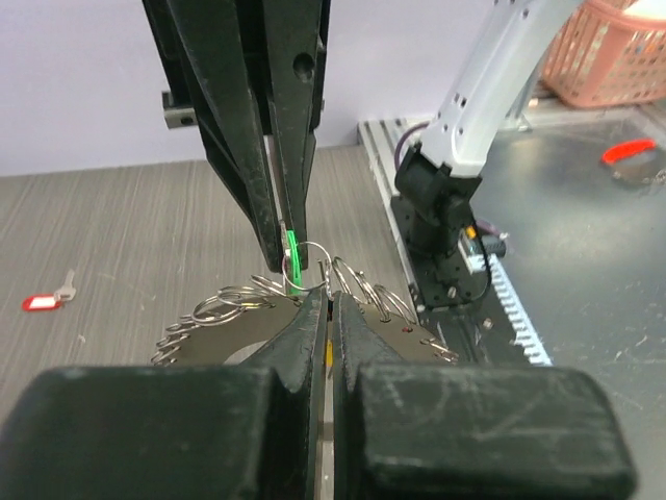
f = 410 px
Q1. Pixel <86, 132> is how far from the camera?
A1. 26.8 in

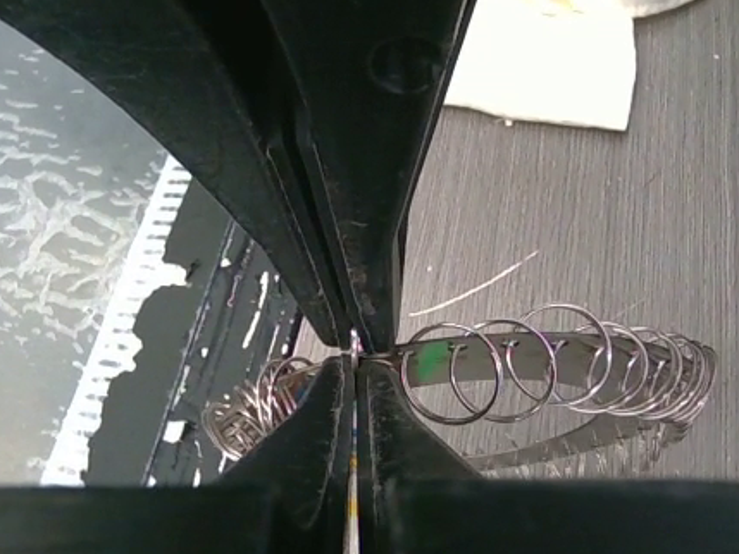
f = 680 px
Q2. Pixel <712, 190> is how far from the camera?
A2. 14.7 in

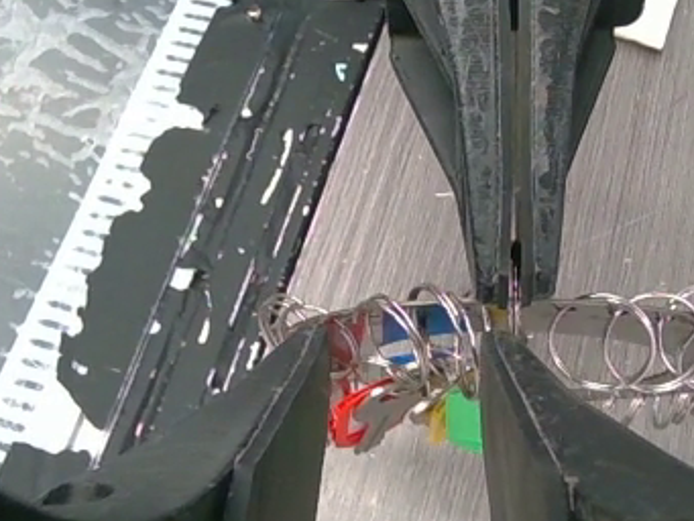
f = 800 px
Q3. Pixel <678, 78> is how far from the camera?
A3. 18.3 in

